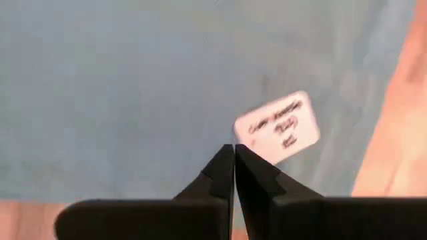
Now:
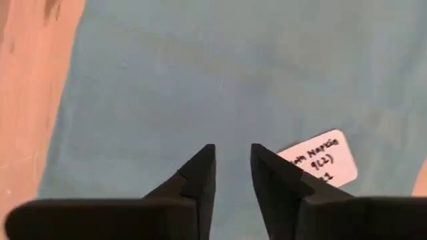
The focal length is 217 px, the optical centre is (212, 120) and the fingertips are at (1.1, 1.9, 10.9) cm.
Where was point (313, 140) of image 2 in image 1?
[279, 101]
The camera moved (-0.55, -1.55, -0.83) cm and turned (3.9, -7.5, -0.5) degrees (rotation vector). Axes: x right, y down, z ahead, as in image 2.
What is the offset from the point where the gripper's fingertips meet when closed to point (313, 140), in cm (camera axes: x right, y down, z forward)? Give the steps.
Match in image 1: (279, 101)
Lens distortion: small
With the camera's turn undone = (279, 101) rotated by (-3.9, 7.5, 0.5) degrees = (311, 116)
Disparity in y = 116 − 140 = -24 px
Pixels from centre = 116 − 120 = -4 px
Depth = (focal length × move down − pixels from centre × move ahead) / disparity = (217 × (-1.55) − (-4) × (-0.83)) / (-24) = (-336.35 − 3.32) / (-24) = -339.67 / (-24) = 14.2 cm
Right of the camera = (x − centre x) × depth / focal length = (313 − 212) × 14.2 / 217 = 6.6 cm
Down from the camera = (y − centre y) × depth / focal length = (140 − 120) × 14.2 / 217 = 1.3 cm
Offset = (right, down, depth) − fingertips = (6.6, 1.3, 14.2) − (1.1, 1.9, 10.9) = (5.5, -0.6, 3.3) cm
Between the fingers? no
